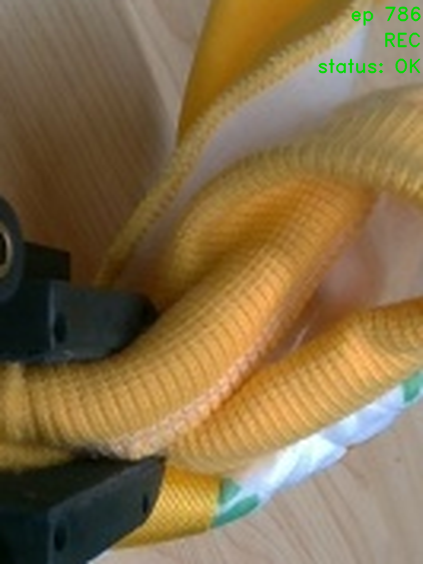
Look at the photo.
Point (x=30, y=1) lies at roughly 7.4 inches from the camera.
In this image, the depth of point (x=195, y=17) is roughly 8.8 inches.
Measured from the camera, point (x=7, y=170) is 7.5 inches away.
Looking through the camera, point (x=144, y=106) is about 8.5 inches away.
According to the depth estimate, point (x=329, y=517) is 12.2 inches from the camera.
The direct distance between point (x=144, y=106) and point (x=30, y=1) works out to 1.8 inches.
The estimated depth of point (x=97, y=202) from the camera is 8.3 inches.
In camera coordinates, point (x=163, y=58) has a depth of 8.6 inches.
